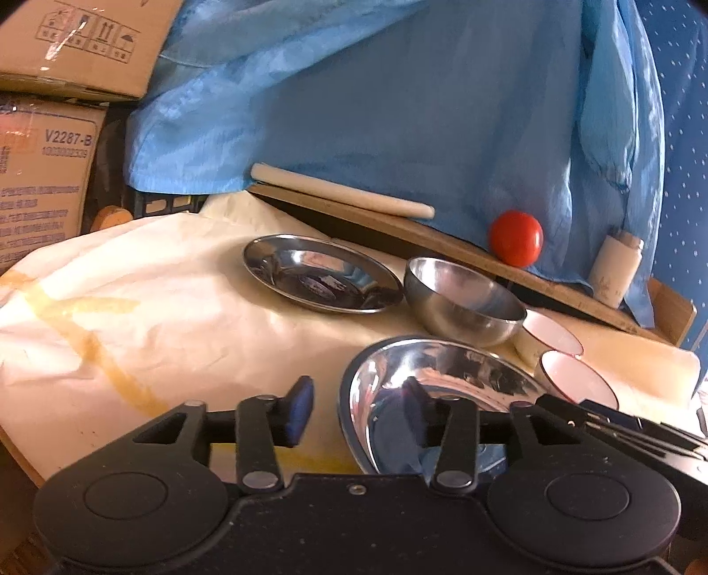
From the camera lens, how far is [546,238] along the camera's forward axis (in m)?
0.404

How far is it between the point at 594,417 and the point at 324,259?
29.7 cm

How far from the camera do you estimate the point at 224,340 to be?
20.0cm

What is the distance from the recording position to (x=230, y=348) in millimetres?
196

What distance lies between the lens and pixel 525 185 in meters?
0.371

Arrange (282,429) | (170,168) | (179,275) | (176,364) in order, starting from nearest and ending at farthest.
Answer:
(282,429), (176,364), (179,275), (170,168)

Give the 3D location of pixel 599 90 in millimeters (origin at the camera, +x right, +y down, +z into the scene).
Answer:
(275, -246, 241)

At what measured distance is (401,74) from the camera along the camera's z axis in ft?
1.154

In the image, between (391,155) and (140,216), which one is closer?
(140,216)

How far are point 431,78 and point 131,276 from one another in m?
0.409

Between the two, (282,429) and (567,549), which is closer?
(567,549)

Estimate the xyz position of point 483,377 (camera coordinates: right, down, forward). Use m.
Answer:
(0.080, 0.045, 0.200)

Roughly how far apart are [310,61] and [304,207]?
174mm

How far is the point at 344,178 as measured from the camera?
1.364 feet

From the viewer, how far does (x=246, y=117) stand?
331mm

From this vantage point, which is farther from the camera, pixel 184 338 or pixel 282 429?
pixel 184 338

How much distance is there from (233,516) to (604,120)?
430mm

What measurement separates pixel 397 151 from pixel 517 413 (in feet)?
1.278

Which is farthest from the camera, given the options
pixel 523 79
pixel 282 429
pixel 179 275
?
pixel 523 79

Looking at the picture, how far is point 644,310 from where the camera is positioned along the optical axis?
0.374 m

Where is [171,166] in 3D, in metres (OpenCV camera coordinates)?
(-0.192, -0.144, 0.284)

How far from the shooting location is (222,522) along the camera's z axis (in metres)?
0.047

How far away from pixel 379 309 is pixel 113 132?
31.0 centimetres
